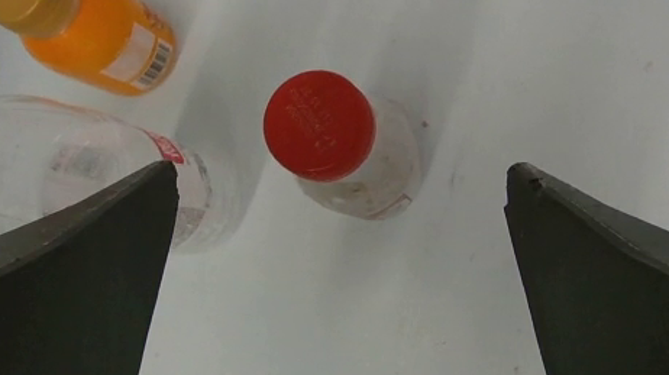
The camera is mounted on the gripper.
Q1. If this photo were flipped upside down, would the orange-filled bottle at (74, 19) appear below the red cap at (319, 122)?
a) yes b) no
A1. a

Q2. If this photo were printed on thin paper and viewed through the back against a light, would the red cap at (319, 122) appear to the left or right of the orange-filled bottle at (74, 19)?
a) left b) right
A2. a

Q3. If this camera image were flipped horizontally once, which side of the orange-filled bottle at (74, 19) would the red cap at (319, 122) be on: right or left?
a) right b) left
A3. b

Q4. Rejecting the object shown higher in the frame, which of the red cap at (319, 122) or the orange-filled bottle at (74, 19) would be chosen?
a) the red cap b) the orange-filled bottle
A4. a

